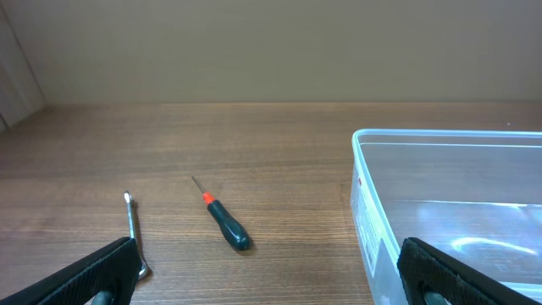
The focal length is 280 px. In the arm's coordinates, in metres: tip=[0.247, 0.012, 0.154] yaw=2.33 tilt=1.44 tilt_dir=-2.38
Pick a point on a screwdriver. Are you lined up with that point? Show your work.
Screwdriver: at (234, 232)
Going straight down, the gripper lands: below the picture
Gap right in the picture ≈ -0.040 m
Gap up in the picture ≈ 0.138 m
Picture right, in the arm's axes = (cos(yaw), sin(yaw)) = (cos(2.33), sin(2.33)) = (-0.688, 0.725)
Picture up, in the arm's axes = (-sin(yaw), cos(yaw)) = (-0.725, -0.688)
Move = gap right × picture right + gap up × picture up = -0.040 × (-0.688, 0.725) + 0.138 × (-0.725, -0.688) = (-0.073, -0.124) m
New position = tip + move = (0.247, 0.012) + (-0.073, -0.124) = (0.174, -0.112) m
Length of the move = √((-0.073)² + (-0.124)²) = 0.144 m
Lined up (within 0.02 m)? 0.144 ≥ 0.02, so no
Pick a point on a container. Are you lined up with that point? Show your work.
Container: at (446, 183)
Going straight down, the gripper lands: below the picture
Gap right in the picture ≈ 0.211 m
Gap up in the picture ≈ 0.194 m
Picture right, in the arm's axes = (cos(yaw), sin(yaw)) = (cos(2.33), sin(2.33)) = (-0.688, 0.725)
Picture up, in the arm's axes = (-sin(yaw), cos(yaw)) = (-0.725, -0.688)
Move = gap right × picture right + gap up × picture up = 0.211 × (-0.688, 0.725) + 0.194 × (-0.725, -0.688) = (-0.286, 0.020) m
New position = tip + move = (0.247, 0.012) + (-0.286, 0.020) = (-0.039, 0.032) m
Length of the move = √((-0.286)² + 0.020²) = 0.287 m
Lined up (within 0.02 m)? 0.287 ≥ 0.02, so no
